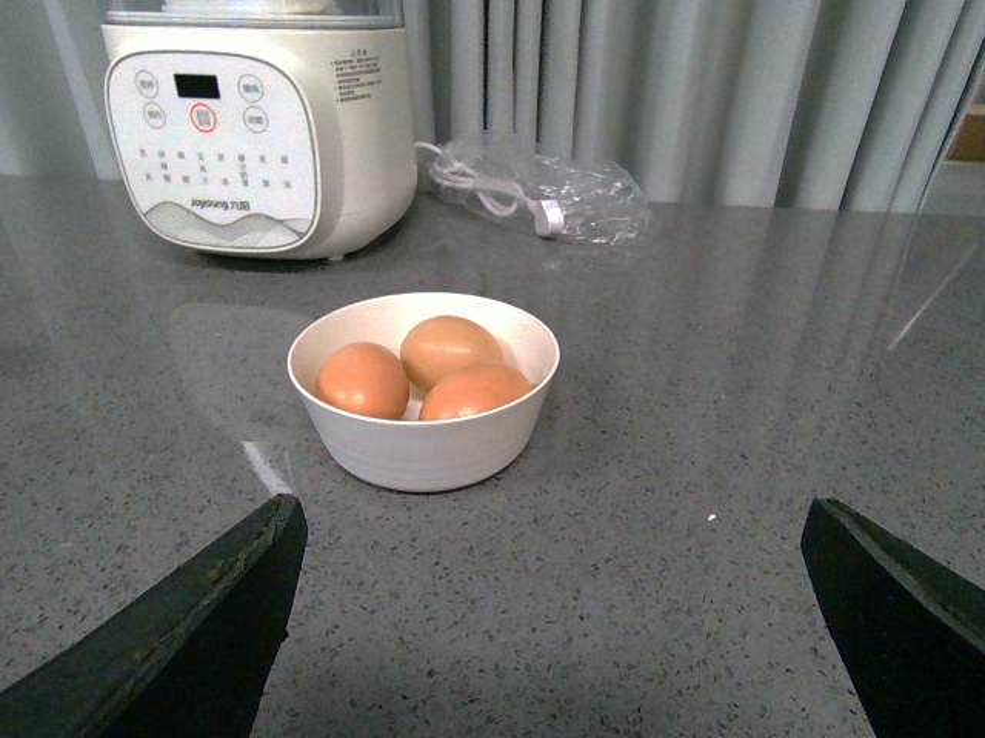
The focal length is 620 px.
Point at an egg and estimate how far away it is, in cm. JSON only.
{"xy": [360, 380], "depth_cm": 25.9}
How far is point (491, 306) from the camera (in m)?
0.315
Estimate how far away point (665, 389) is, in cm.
33.5
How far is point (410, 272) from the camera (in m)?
0.475
